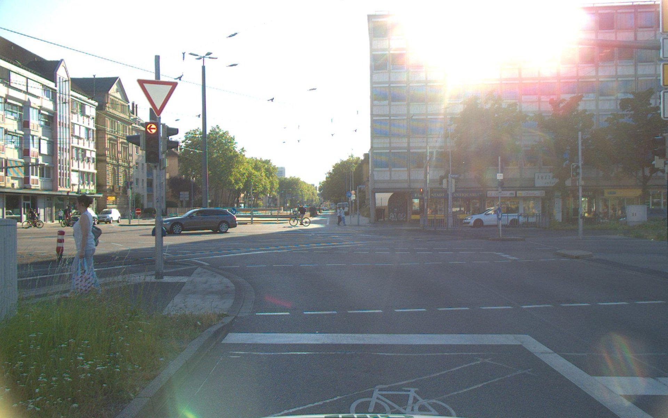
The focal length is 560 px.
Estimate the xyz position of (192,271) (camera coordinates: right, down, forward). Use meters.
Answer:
(-3.38, 1.44, 12.94)

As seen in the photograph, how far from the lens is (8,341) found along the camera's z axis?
4.72 m

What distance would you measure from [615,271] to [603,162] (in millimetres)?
40851

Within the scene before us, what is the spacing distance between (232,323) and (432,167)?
49126 millimetres

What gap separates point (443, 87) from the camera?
55.0 meters

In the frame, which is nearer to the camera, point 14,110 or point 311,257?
point 311,257

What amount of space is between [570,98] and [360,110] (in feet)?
89.1

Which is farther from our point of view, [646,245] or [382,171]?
[382,171]

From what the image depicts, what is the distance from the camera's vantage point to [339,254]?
58.6ft

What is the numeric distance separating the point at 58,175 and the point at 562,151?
5799cm

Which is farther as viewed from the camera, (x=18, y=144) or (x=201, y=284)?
(x=18, y=144)

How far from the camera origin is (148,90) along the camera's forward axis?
457 inches

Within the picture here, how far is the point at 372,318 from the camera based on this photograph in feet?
25.7

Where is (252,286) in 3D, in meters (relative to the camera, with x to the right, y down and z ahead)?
(-1.72, 1.50, 11.03)

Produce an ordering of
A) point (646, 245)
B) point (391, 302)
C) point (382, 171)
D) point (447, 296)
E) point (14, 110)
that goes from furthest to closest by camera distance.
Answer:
point (14, 110) > point (382, 171) > point (646, 245) > point (447, 296) > point (391, 302)

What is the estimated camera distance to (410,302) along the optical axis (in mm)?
9160

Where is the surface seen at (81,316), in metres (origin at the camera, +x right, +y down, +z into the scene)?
(-2.46, 1.01, 5.36)

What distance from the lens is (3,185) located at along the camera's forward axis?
190 ft

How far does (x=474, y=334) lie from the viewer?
6.85m

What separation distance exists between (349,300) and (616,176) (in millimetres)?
45444

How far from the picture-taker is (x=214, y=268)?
14372 millimetres

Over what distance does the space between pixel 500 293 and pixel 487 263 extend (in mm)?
5282

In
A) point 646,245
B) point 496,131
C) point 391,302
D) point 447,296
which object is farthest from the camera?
point 496,131
